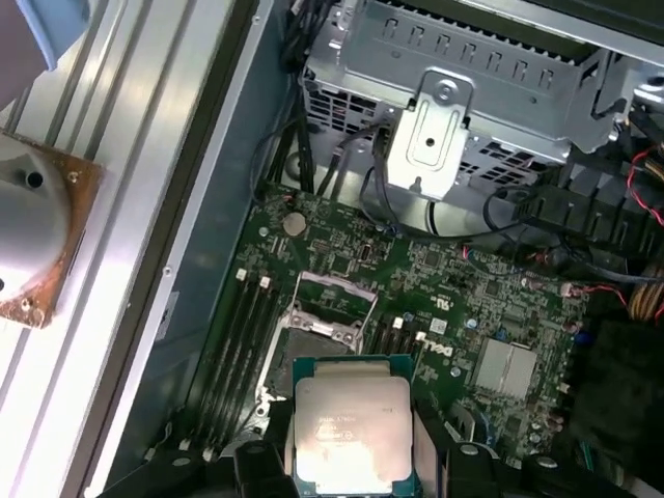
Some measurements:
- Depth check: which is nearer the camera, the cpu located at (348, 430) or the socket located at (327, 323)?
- Between the cpu located at (348, 430) and the socket located at (327, 323), the one that comes first in depth is the cpu.
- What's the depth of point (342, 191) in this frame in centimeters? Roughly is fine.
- Looking through the camera, point (342, 191) is about 37 centimetres away.
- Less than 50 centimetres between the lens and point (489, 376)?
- Yes.
